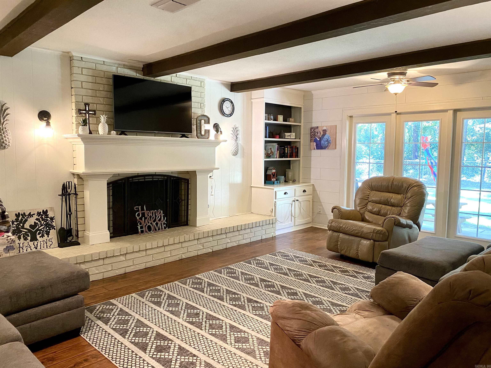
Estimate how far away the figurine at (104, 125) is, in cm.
415.0
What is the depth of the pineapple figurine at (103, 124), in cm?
415.0
